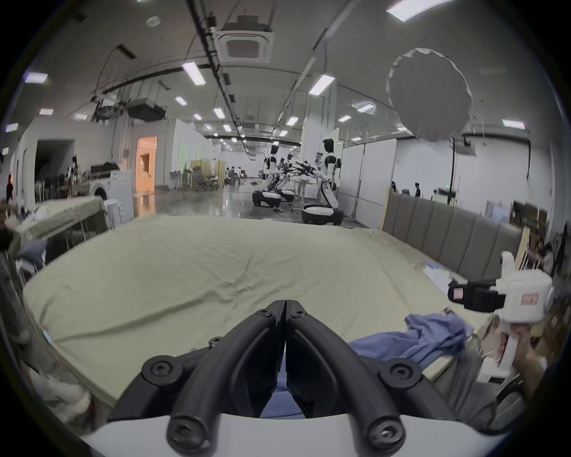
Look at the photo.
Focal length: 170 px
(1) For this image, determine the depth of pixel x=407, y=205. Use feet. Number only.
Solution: 3.4
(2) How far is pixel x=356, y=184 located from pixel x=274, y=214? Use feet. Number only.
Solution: 6.6
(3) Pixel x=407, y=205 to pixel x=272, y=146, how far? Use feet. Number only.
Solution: 12.1
